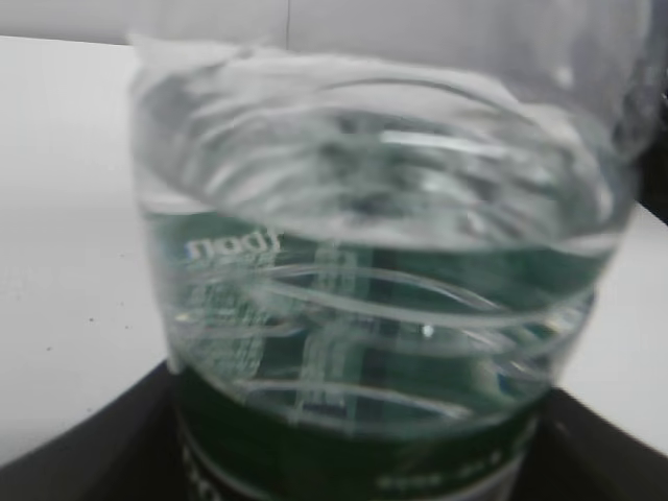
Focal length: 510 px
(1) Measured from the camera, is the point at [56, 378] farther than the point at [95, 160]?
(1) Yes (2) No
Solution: (2)
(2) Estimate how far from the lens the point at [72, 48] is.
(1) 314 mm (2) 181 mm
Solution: (1)
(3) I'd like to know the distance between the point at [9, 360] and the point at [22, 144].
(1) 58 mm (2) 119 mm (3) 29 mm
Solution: (2)
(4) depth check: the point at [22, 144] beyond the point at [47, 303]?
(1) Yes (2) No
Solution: (1)
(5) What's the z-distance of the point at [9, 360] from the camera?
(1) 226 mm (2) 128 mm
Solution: (2)
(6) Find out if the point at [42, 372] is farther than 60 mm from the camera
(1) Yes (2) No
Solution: (1)
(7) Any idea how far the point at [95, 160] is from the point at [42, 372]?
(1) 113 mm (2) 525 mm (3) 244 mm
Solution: (1)
